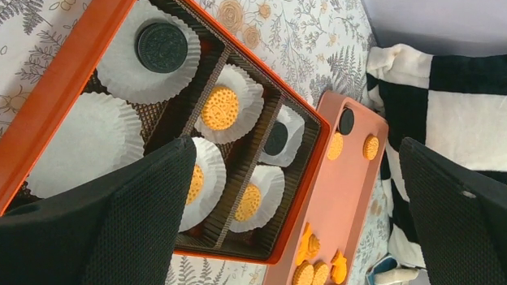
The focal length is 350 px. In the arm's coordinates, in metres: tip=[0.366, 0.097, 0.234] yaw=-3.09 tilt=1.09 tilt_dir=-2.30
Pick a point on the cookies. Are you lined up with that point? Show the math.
Cookies: at (220, 106)
Going straight down, the gripper lands at: (89, 91)
Offset right in the image ~ 0.134 m
Offset up in the image ~ -0.037 m
Image right, in the arm's axes = (cos(yaw), sin(yaw)) = (cos(-3.09), sin(-3.09)) = (-0.999, -0.052)
Image up, in the arm's axes = (-sin(yaw), cos(yaw)) = (0.052, -0.999)
Move = offset right * image right + offset up * image up = 0.134 * (-0.999, -0.052) + (-0.037) * (0.052, -0.999) = (-0.136, 0.030) m
Target = tip + move = (0.366, 0.097) + (-0.136, 0.030) = (0.230, 0.127) m
Distance to move = sqrt((-0.136)**2 + 0.030**2) = 0.139 m
Lined up (within 0.02 m)? 0.139 >= 0.02, so no
